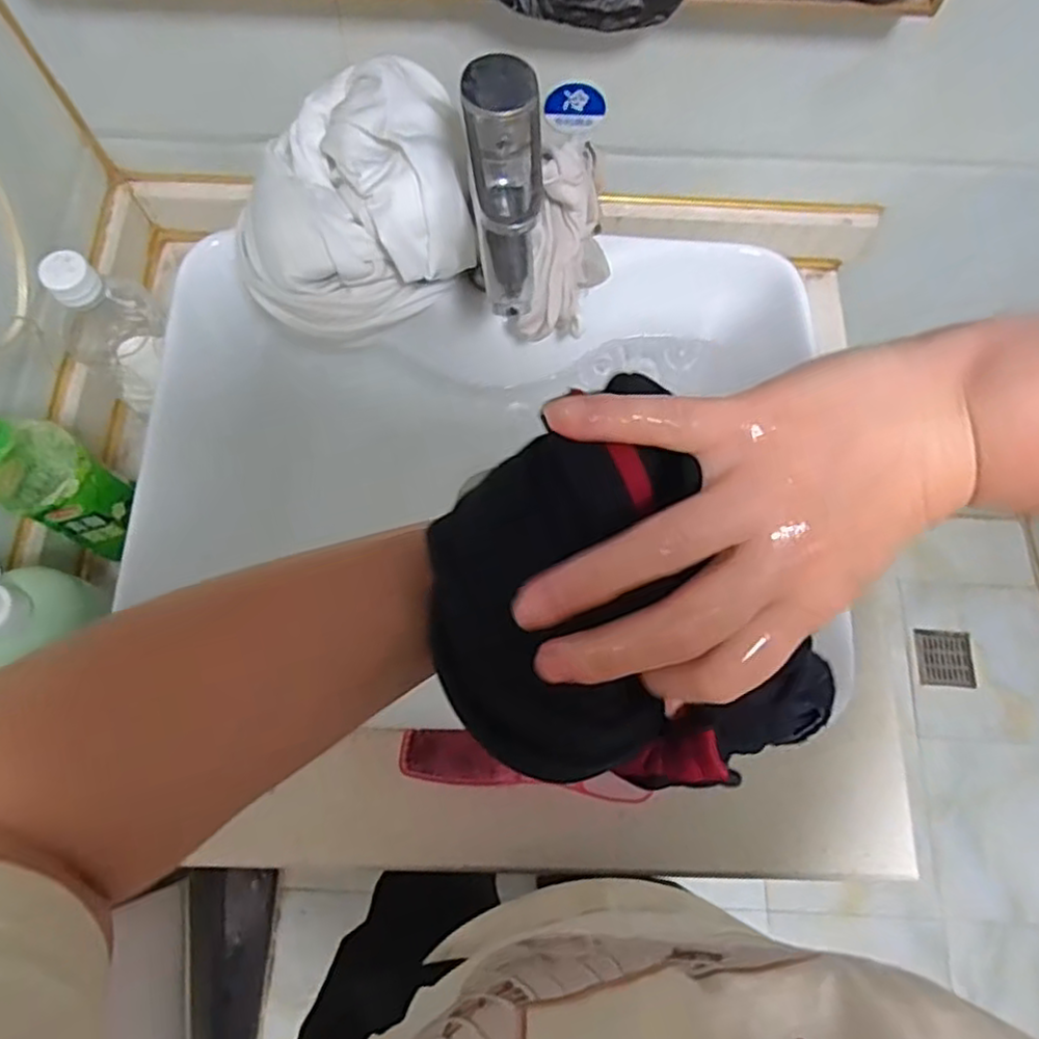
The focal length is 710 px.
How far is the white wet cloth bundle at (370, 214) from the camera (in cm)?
49.3
